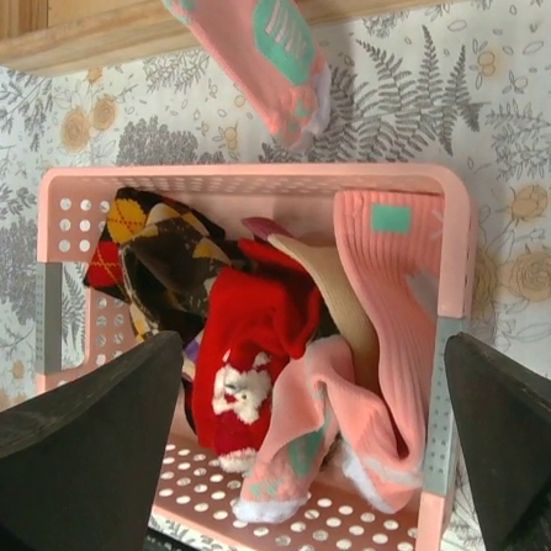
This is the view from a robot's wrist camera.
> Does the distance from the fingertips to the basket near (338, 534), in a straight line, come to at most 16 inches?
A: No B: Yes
B
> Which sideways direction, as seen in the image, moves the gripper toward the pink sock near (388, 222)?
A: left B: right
B
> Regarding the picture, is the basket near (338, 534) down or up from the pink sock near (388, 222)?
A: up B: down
B
